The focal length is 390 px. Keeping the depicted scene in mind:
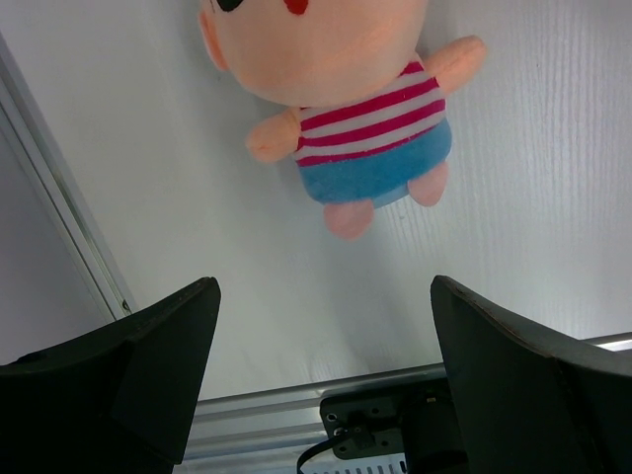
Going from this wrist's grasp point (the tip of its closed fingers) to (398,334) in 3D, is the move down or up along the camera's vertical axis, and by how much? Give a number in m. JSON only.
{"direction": "down", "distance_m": 0.061}

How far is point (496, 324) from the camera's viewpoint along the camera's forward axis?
93 millimetres

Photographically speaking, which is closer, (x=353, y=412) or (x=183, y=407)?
(x=183, y=407)

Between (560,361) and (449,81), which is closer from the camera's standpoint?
(560,361)

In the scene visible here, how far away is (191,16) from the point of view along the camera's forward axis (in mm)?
244

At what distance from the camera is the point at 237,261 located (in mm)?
307

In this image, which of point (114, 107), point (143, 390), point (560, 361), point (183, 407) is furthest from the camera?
point (114, 107)

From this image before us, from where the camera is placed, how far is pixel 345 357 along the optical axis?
0.33m

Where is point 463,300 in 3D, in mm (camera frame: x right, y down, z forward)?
(42, 19, 114)

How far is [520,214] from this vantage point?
0.901 ft

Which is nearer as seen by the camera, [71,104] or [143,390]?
[143,390]

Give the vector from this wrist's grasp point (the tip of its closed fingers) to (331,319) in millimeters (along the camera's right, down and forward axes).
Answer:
(8, 49, 171)

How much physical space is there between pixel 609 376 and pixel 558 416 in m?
0.02

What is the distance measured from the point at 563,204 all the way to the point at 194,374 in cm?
26.6

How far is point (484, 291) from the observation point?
0.982 ft

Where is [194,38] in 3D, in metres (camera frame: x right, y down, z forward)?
(-0.083, -0.130, 0.248)

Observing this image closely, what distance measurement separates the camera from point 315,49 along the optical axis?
0.548 feet

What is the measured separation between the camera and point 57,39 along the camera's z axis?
0.26m

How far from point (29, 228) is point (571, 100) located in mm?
420

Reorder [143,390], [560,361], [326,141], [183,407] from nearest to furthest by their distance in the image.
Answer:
[560,361]
[143,390]
[183,407]
[326,141]

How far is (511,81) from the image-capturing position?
0.24 meters

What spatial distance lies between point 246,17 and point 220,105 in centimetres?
10.0

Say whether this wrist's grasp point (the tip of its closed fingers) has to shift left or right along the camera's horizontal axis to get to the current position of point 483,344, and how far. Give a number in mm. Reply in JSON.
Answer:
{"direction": "right", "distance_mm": 41}

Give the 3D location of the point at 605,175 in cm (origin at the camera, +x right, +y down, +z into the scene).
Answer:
(19.4, -4.2, 26.0)

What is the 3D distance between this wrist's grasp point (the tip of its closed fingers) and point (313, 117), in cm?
9.6

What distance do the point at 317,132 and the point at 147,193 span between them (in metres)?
0.16

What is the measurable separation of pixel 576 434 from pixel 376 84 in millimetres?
163
